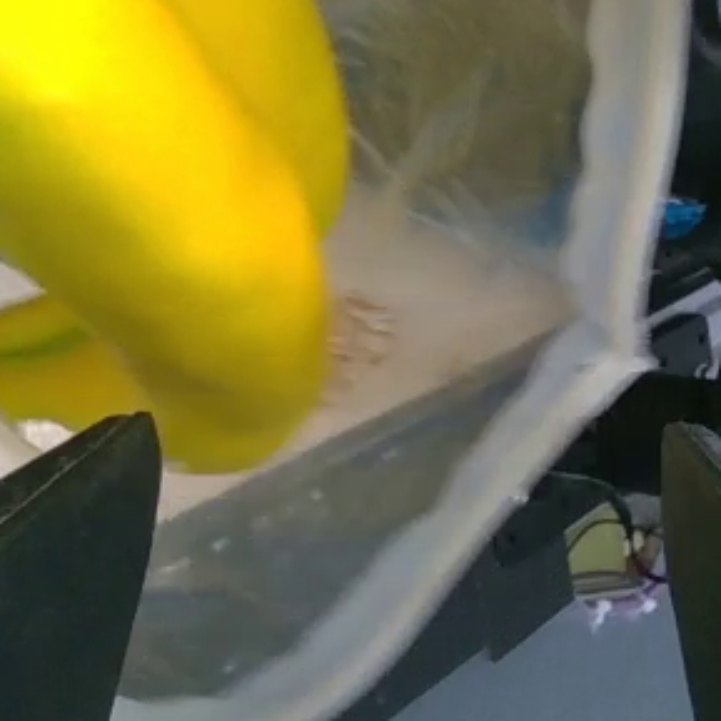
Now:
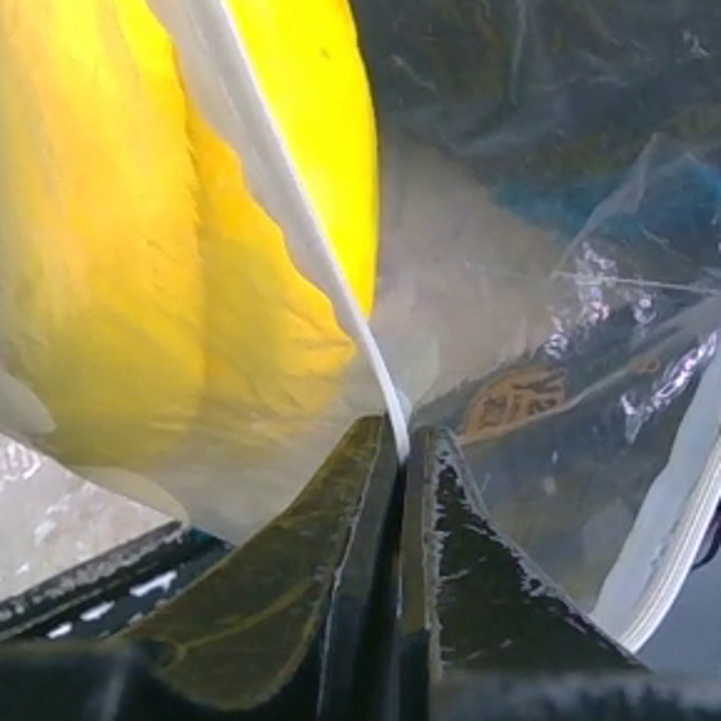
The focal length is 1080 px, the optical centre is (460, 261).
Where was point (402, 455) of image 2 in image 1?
on the gripper
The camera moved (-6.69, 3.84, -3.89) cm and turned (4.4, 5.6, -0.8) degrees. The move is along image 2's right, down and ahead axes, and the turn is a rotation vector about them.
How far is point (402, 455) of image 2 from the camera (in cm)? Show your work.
In image 1: it moves with the camera, so can't triangulate
Depth by eye ≈ 12.8 cm
